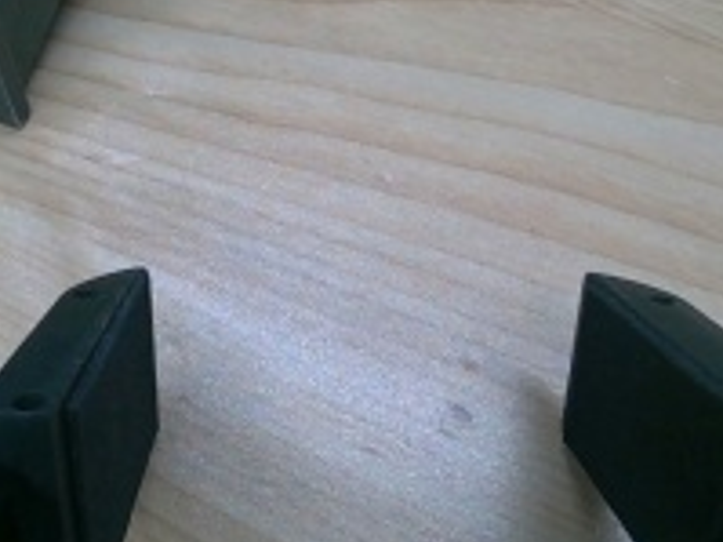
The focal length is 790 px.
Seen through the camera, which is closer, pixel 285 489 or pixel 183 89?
pixel 285 489

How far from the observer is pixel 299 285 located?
11.7 cm

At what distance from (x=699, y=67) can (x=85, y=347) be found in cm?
12.2

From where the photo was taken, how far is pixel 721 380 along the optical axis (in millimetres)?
71

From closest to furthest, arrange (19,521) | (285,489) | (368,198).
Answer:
(19,521)
(285,489)
(368,198)

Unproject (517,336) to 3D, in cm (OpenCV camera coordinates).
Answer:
(2.2, 1.0, 11.6)

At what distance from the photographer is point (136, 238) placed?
0.393ft

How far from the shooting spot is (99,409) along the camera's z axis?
0.070 meters

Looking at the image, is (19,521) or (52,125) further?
(52,125)

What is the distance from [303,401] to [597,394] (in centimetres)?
3.9

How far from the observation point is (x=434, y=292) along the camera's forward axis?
11.9 centimetres

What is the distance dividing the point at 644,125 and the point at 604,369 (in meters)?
0.067

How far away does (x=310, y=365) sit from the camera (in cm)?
11.1

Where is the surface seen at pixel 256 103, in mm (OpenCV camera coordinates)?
(-18, -28, 136)

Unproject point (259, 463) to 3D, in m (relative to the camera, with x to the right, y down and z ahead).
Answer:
(-0.013, 0.025, 0.103)

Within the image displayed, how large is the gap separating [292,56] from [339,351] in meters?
0.059

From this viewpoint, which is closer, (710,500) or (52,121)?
(710,500)

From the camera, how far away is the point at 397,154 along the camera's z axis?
13.2cm

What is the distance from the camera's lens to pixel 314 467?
0.338 feet

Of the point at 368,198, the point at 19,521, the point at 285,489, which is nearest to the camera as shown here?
the point at 19,521

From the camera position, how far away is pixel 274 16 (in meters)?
0.147
